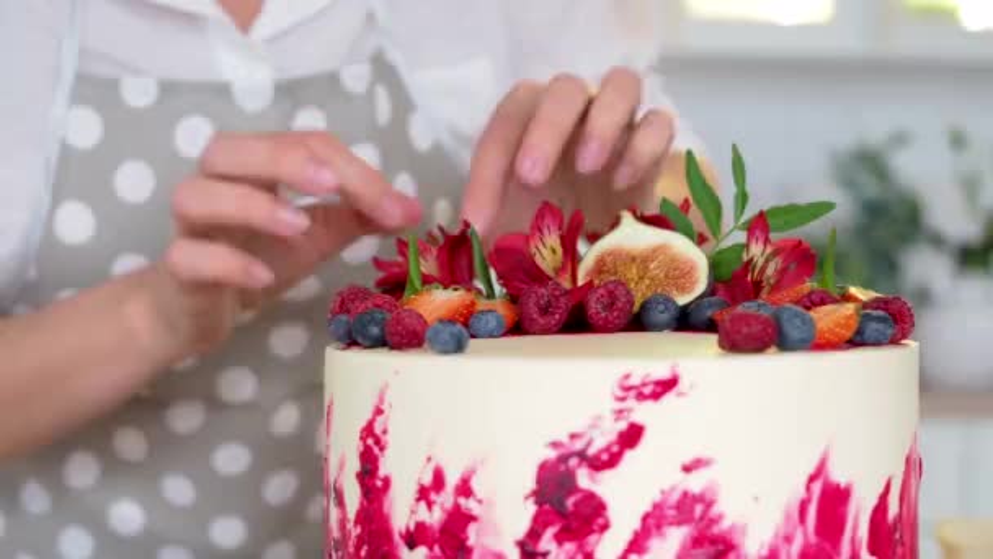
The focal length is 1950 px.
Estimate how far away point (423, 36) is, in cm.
98.7
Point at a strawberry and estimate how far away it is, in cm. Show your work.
Position in the image: (443, 304)
Opposite edges: (402, 303), (474, 306)
Span in the image = √((474 − 402)² + (306 − 303)²) = 72 px
Actual span ≈ 2.5 cm
Depth = focal length × actual span / span in the image = 1950 × 2.5 / 72 = 67.7 cm
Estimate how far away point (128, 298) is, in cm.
80.5
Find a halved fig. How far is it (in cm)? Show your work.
Position in the image: (647, 262)
Opposite edges: (588, 250), (709, 273)
Span in the image = √((709 − 588)² + (273 − 250)²) = 123 px
Actual span ≈ 4.4 cm
Depth = focal length × actual span / span in the image = 1950 × 4.4 / 123 = 69.8 cm
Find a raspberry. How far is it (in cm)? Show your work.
Position in the image: (747, 332)
Opposite edges: (717, 334), (774, 330)
Span in the image = √((774 − 717)² + (334 − 330)²) = 57 px
Actual span ≈ 1.8 cm
Depth = focal length × actual span / span in the image = 1950 × 1.8 / 57 = 61.6 cm
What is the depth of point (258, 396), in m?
0.932
